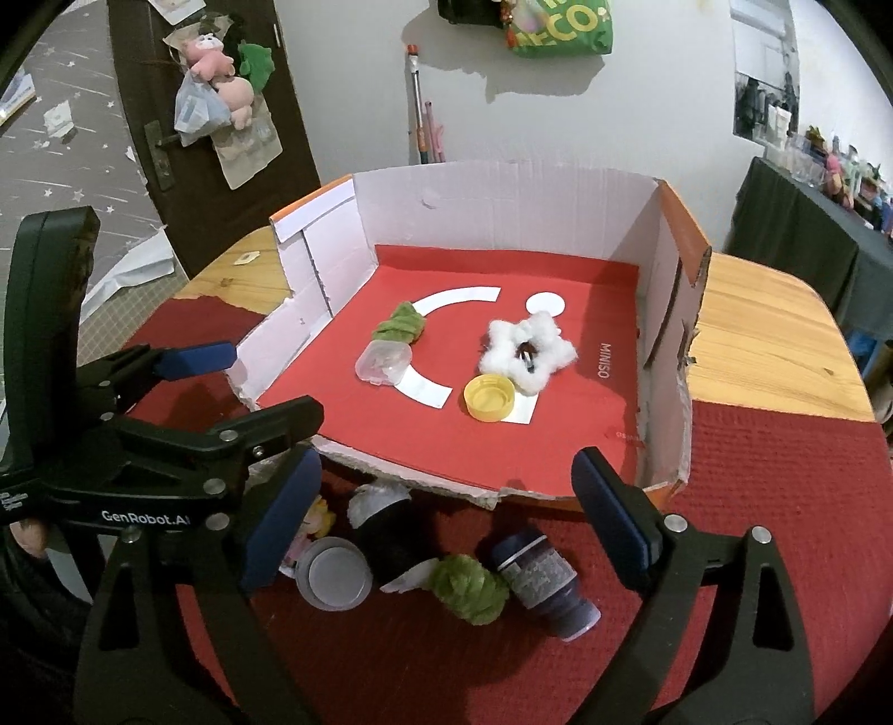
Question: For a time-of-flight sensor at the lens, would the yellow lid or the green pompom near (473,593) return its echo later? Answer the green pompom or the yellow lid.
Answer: the yellow lid

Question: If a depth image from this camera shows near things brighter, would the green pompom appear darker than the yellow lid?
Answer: no

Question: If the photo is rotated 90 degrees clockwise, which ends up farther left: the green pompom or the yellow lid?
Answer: the green pompom

